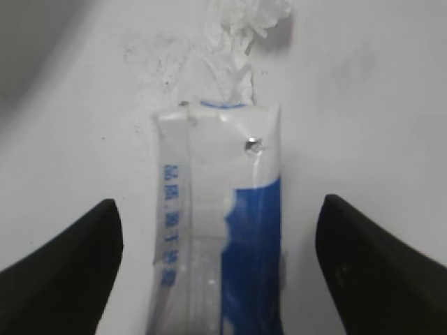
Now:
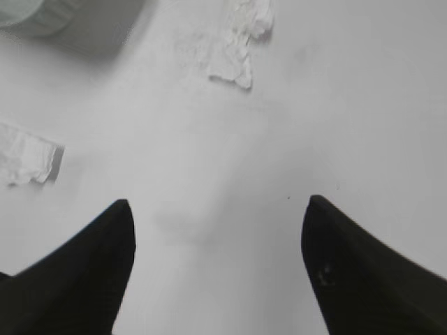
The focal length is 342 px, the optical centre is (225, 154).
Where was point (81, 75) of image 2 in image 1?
out of view
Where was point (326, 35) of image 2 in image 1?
[387, 39]
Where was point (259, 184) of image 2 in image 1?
hidden
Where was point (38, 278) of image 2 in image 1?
on the gripper
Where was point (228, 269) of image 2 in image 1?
out of view
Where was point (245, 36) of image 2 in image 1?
[245, 38]
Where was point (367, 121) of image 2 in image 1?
out of view
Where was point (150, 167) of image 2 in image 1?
hidden
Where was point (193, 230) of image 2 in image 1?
out of view
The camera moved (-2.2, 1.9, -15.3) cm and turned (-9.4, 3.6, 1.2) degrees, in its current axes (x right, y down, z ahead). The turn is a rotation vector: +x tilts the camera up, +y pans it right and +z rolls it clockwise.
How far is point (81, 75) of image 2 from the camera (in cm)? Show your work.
Same point in image 1: out of view, so can't triangulate
Depth by eye ≈ 32.8 cm
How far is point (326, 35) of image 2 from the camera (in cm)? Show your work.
Same point in image 1: (387, 39)
Lens distortion: small
With the camera's turn undone = (387, 39) rotated by (9.4, -3.6, -1.2) degrees = (369, -27)
Parallax in y = -27 − 35 = -62 px
Pixels from centre = -27 − 154 = -181 px
Depth = (focal length × move down − pixels from centre × move ahead) / parallax = (342 × 1.9 − (-181) × (-15.3)) / (-62) = (649.8 − 2769.3) / (-62) = -2119.5 / (-62) = 34.2 cm
